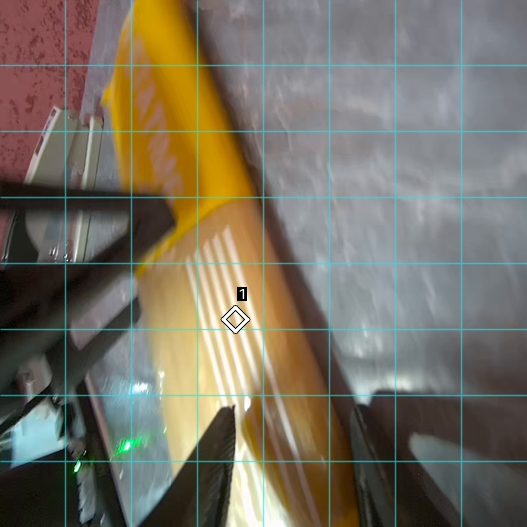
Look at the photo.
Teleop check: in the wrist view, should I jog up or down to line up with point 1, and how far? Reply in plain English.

Relative to where the jaws point in the wrist view, point 1 is 2.0 cm up.

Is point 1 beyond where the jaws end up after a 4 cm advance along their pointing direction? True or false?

False.

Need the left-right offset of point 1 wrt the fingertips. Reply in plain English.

With respect to the gripper tips, the lateral displacement of point 1 is 1.8 cm to the left.

